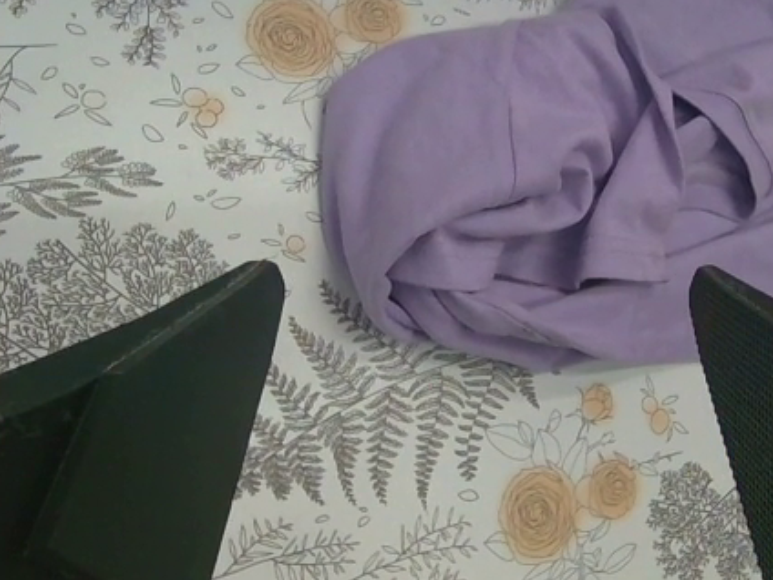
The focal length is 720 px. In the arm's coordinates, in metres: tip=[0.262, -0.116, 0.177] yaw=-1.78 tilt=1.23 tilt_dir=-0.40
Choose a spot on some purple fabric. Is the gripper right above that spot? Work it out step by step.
Purple fabric: pixel (535, 177)
Where the gripper would land: (294, 344)
Offset right in the picture ~ 0.076 m
Offset up in the picture ~ 0.064 m
Picture right, in the arm's axes = (cos(yaw), sin(yaw)) = (cos(-1.78), sin(-1.78)) = (-0.208, -0.978)
Picture up, in the arm's axes = (-sin(yaw), cos(yaw)) = (0.978, -0.208)
Move = offset right * picture right + offset up * picture up = 0.076 * (-0.208, -0.978) + 0.064 * (0.978, -0.208) = (0.047, -0.088) m
Target = tip + move = (0.262, -0.116) + (0.047, -0.088) = (0.309, -0.204) m
Distance to move = sqrt(0.047**2 + (-0.088)**2) = 0.100 m
Lined up (within 0.02 m)? 0.100 >= 0.02, so no
